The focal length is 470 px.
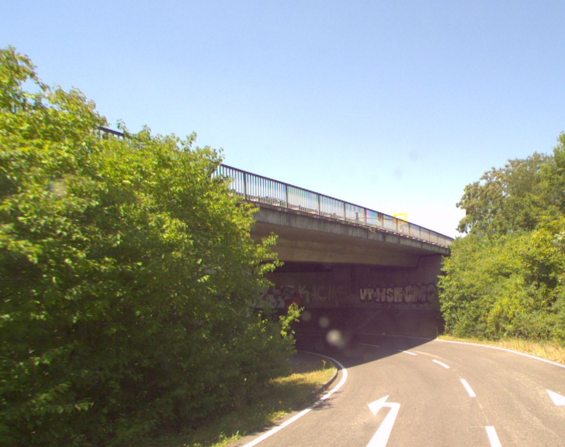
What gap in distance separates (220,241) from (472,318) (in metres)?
20.9

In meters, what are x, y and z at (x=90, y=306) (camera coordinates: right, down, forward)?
(-2.23, 1.04, 6.41)

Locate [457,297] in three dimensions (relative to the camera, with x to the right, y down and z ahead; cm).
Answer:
(1069, 418, 2720)

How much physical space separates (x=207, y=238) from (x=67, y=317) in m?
3.16

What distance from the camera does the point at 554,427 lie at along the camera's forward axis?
5.65 metres

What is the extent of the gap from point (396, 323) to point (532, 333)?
53.1 feet

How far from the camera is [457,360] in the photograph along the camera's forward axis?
55.5 ft

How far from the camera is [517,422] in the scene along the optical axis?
6214 mm

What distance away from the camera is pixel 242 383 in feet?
31.0

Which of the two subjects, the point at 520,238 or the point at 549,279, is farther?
the point at 520,238

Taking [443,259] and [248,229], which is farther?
[443,259]

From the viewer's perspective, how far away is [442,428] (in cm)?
632

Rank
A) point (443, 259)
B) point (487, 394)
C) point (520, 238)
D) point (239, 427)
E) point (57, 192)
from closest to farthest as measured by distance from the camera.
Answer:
point (57, 192) < point (239, 427) < point (487, 394) < point (520, 238) < point (443, 259)

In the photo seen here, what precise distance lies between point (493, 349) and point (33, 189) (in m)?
19.6

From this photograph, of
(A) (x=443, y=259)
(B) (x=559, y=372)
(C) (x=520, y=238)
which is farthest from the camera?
(A) (x=443, y=259)

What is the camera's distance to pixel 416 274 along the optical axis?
126ft

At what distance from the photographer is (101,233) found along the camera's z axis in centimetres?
635

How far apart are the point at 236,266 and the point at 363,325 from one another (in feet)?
102

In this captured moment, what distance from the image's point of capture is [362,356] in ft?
73.2

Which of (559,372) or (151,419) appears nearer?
(151,419)

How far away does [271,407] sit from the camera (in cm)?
898

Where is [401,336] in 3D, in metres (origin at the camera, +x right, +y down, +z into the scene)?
(8.38, 7.65, 31.96)

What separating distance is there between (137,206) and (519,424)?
6.11 metres
